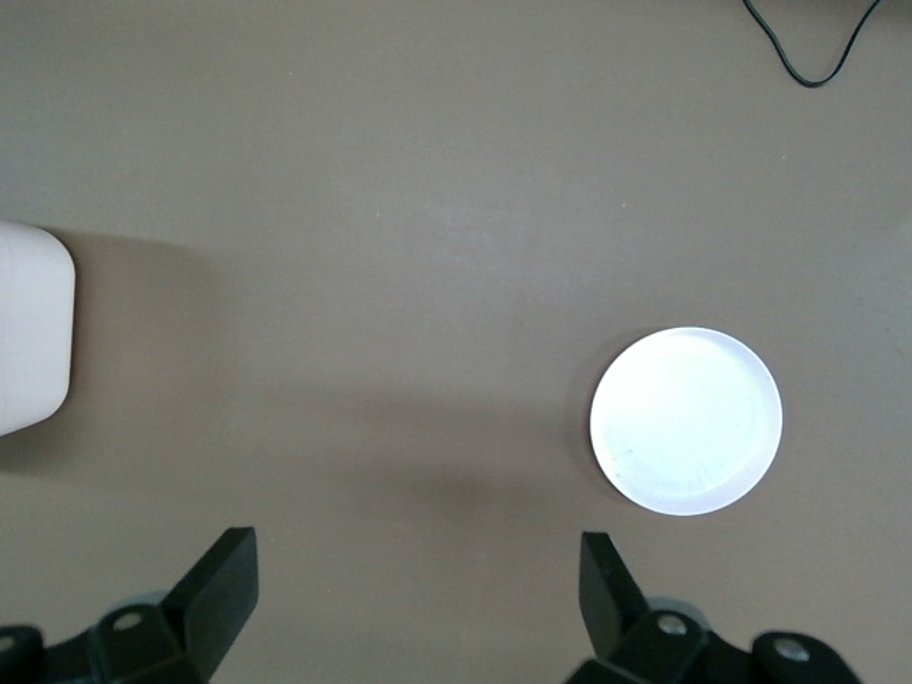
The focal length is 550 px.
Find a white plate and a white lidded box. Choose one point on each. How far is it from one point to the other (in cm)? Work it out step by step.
White plate: pixel (687, 421), depth ≈ 54.7 cm
White lidded box: pixel (29, 349), depth ≈ 48.3 cm
Offset across the image ≈ 61.2 cm
Depth offset = 54.7 − 48.3 = 6.4 cm
Total distance = √(offset across the image² + depth offset²) = √(61.2² + 6.4²) = 61.5 cm
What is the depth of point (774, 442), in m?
0.540
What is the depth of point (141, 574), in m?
0.575
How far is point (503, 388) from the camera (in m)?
0.551
